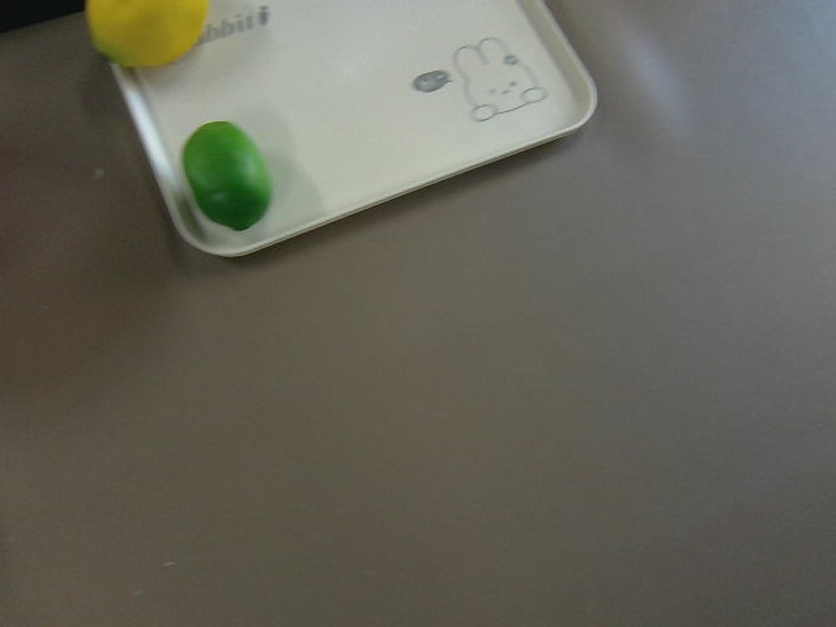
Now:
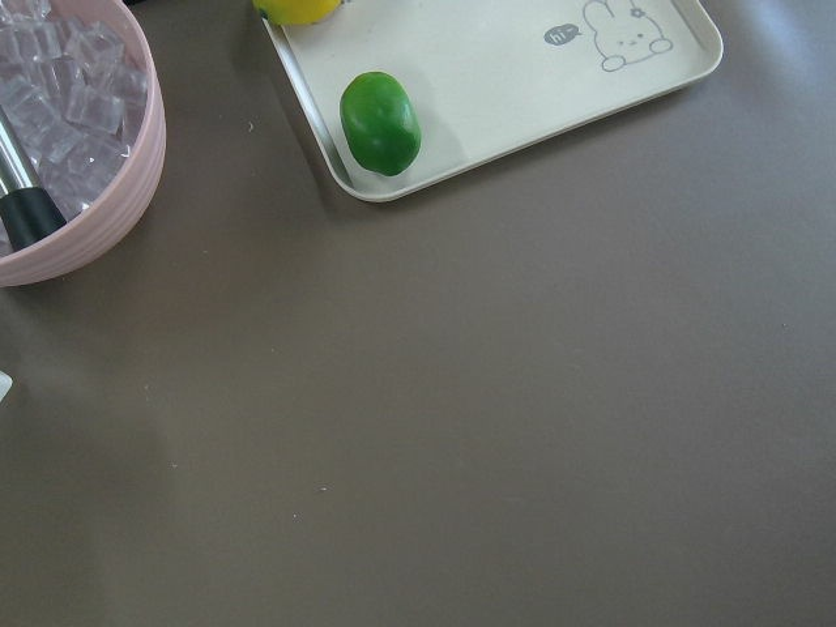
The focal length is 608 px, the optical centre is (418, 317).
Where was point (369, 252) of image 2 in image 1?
[216, 311]
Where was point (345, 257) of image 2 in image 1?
[190, 317]
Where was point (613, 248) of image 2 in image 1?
[475, 307]
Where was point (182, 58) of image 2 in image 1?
[26, 98]
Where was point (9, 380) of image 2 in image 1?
out of view
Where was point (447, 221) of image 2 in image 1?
[302, 278]
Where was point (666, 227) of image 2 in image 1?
[531, 285]
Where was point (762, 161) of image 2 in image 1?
[632, 216]
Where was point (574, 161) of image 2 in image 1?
[439, 214]
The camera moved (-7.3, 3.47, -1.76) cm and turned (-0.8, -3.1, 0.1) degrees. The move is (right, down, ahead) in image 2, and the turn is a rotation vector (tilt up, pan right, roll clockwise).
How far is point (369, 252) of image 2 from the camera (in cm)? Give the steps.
Same point in image 1: (216, 311)
Lens distortion: small
Without the rotation = (216, 311) rotated by (0.8, 3.1, -0.1) degrees = (252, 303)
Shift in x = 252 - 369 = -117 px
Pixels from centre = 252 - 418 = -166 px
Depth = (focal length * move right - pixels from centre * move ahead) / shift = (608 * (-7.3) - (-166) * (-1.76)) / (-117) = (-4438.4 - 292.16) / (-117) = -4730.56 / (-117) = 40.4 cm
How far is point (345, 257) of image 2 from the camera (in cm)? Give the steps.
Same point in image 1: (190, 317)
Lens distortion: small
Without the rotation = (190, 317) rotated by (0.8, 3.1, -0.1) degrees = (227, 309)
Shift in x = 227 - 345 = -118 px
Pixels from centre = 227 - 418 = -191 px
Depth = (focal length * move right - pixels from centre * move ahead) / shift = (608 * (-7.3) - (-191) * (-1.76)) / (-118) = (-4438.4 - 336.16) / (-118) = -4774.56 / (-118) = 40.5 cm
